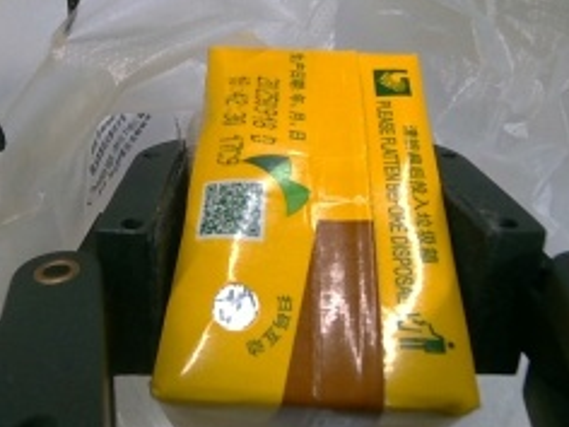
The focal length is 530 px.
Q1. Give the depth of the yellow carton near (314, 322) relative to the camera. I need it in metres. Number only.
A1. 0.073

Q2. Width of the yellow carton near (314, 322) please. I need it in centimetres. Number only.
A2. 4.1

